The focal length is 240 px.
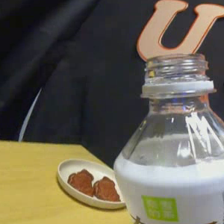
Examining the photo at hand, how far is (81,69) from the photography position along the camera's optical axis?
1.034 metres

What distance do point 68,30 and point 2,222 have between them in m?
0.982

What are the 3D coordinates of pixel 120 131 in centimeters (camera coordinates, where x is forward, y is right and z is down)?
(80.9, 2.8, 7.4)

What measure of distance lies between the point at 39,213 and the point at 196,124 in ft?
1.403

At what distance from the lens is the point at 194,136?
0.269 feet

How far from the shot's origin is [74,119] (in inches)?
38.32

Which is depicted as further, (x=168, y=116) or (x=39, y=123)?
(x=39, y=123)

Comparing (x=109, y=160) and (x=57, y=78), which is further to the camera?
(x=57, y=78)

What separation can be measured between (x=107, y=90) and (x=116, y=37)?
0.252 meters

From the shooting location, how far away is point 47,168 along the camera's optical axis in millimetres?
607

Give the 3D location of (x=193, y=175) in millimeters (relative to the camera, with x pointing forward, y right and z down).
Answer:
(73, 25, 23)

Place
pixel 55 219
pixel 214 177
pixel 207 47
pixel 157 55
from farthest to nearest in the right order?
pixel 157 55 → pixel 207 47 → pixel 55 219 → pixel 214 177

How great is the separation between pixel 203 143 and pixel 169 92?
2.5 centimetres

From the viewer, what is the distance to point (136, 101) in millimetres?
795

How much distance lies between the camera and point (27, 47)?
3.379 feet

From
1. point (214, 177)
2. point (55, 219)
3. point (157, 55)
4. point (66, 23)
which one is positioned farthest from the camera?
point (66, 23)

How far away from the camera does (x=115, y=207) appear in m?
0.478

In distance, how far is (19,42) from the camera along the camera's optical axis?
1.001 metres

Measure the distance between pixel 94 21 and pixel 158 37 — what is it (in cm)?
41.2

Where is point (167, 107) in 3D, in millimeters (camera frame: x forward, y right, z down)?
(90, 21, -2)

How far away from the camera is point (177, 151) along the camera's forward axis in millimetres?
80

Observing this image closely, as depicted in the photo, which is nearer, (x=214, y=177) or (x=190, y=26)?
(x=214, y=177)

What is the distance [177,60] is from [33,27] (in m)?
1.085
